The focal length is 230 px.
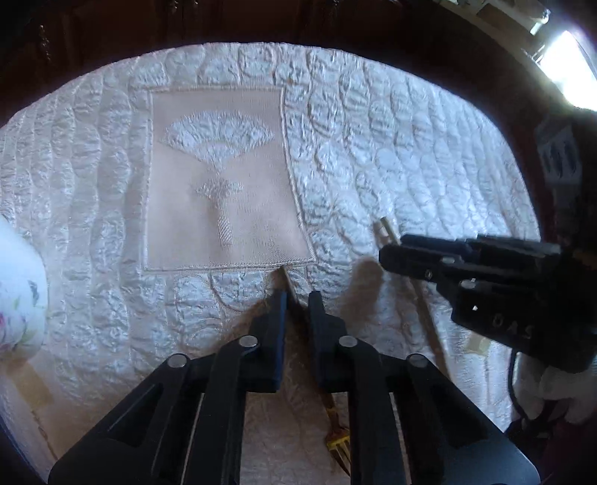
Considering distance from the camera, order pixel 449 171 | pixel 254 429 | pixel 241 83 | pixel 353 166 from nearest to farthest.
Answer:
pixel 254 429, pixel 241 83, pixel 353 166, pixel 449 171

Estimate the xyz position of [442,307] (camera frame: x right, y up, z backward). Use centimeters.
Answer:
(12.3, -5.2, -15.8)

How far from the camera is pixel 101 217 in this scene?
11.9 cm

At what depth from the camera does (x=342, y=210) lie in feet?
0.548

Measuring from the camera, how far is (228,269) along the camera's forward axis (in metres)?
0.133

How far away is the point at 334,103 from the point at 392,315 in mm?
172

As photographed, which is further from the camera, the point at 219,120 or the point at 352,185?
the point at 352,185

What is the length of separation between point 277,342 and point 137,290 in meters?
0.094

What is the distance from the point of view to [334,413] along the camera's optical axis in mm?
114

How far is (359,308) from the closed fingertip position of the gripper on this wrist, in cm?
4.6

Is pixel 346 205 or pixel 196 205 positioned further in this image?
pixel 346 205

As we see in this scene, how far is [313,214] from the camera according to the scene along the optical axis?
15.9 cm

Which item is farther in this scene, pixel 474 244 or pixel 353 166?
pixel 353 166

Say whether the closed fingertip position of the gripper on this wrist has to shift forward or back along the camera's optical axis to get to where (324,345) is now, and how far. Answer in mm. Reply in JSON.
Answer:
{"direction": "back", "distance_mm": 49}

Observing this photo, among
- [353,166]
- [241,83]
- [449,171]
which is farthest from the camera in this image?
[449,171]

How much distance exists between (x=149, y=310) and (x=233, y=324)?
0.052 metres

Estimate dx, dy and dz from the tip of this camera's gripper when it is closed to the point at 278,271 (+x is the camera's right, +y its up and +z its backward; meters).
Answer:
(-0.010, 0.019, -0.010)

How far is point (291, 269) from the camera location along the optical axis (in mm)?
143

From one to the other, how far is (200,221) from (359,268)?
11.1 cm

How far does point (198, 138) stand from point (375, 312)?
17.5 cm

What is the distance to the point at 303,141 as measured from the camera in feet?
0.538

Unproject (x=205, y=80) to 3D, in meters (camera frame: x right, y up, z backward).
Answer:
(-0.067, 0.123, -0.130)

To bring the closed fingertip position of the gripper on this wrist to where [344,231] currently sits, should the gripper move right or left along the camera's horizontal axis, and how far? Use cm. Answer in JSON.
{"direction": "right", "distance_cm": 3.5}

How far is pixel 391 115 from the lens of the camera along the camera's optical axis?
0.180 meters

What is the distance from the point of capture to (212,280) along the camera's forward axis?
128 millimetres

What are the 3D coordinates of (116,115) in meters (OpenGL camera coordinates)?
(-0.135, 0.099, -0.114)

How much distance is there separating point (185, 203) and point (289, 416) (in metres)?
0.149
